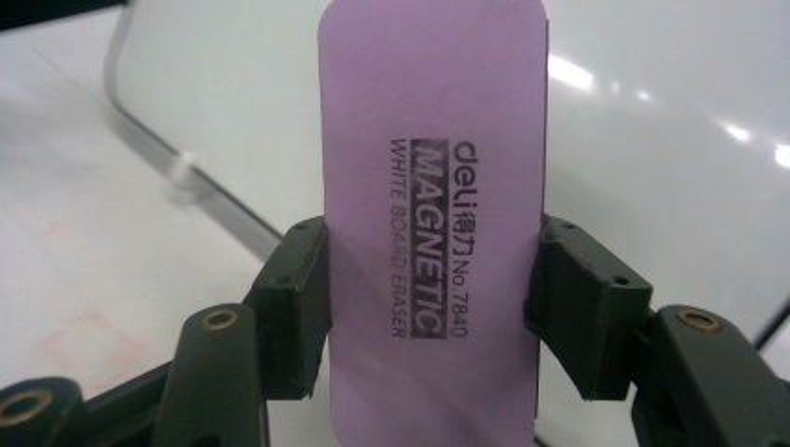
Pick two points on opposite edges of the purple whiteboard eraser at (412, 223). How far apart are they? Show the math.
True size ~ 4.8 cm
Edge pixels: (328, 223), (539, 223)
Apparent size = 539 - 328 = 211 px
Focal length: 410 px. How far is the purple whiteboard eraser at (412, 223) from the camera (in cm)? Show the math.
Distance from the camera = focal length * true size / apparent size = 410 * 4.8 / 211 = 9.3 cm
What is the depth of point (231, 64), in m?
0.240
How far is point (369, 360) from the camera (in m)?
0.099
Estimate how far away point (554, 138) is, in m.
0.162
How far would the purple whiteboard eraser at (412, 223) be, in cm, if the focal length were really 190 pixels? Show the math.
Distance from the camera = focal length * true size / apparent size = 190 * 4.8 / 211 = 4.3 cm
